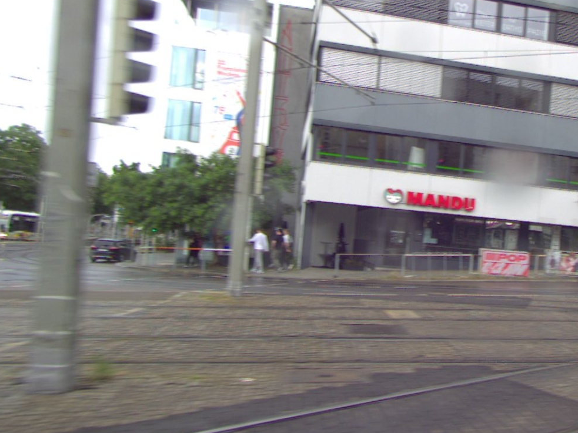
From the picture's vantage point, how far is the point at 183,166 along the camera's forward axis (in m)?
33.4

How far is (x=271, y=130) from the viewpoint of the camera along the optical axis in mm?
37799

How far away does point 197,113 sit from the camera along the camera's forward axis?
121ft

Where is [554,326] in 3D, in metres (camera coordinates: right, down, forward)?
(4.13, 1.66, 8.44)

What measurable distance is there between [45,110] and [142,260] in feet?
87.4

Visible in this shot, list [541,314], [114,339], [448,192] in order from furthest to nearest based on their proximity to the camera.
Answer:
[448,192], [541,314], [114,339]

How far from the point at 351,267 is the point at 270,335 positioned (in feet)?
54.5

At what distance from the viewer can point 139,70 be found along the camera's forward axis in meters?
5.26

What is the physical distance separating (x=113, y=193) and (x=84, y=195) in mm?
24446

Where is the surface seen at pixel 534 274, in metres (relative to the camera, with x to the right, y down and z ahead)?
(9.22, 2.09, 20.57)

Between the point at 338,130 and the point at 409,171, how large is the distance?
5.47 m

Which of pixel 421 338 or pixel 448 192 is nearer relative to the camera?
pixel 421 338

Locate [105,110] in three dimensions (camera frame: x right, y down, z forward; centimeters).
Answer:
(-149, -84, 526)

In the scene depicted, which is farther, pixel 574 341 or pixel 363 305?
pixel 363 305

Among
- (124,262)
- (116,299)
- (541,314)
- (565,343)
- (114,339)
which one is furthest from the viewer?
(124,262)

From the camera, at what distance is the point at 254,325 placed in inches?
337

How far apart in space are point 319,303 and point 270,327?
306 cm

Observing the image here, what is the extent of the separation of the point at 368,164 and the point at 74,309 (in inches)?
766

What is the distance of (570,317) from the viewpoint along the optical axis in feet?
30.7

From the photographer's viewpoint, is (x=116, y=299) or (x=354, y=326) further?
(x=116, y=299)

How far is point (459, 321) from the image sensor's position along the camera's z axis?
896 centimetres

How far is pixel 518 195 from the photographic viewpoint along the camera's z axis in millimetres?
24042

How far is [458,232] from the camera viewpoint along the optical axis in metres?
25.5
